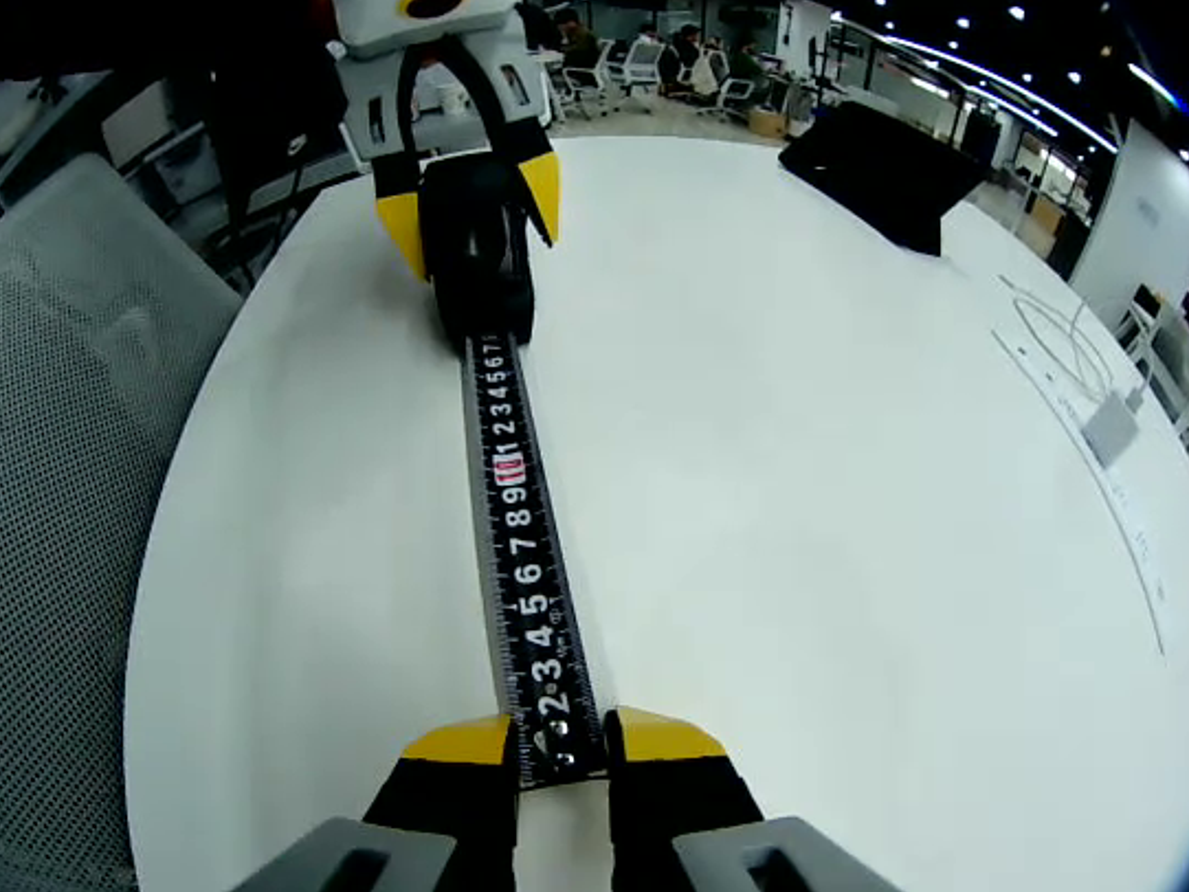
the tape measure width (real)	2.5 centimeters
